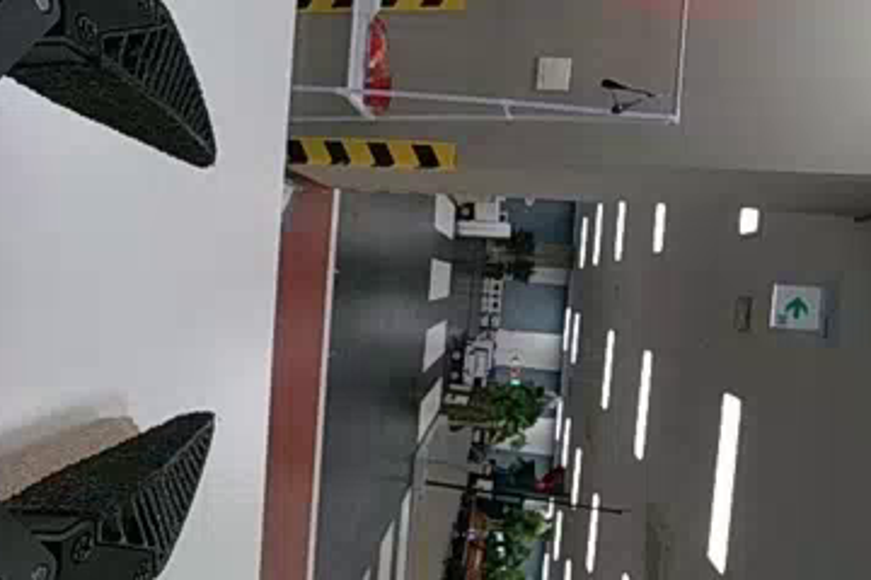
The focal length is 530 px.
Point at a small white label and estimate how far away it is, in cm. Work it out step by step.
Position in the image: (797, 300)
Edges: (773, 308), (821, 308)
Size in pixels = 821 - 773 = 48 px
True size ≈ 23.8 cm
Distance = focal length · true size / size in pixels = 530 · 23.8 / 48 = 262.8 cm
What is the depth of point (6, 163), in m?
0.29
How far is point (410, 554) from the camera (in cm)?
668.5
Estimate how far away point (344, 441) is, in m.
3.84
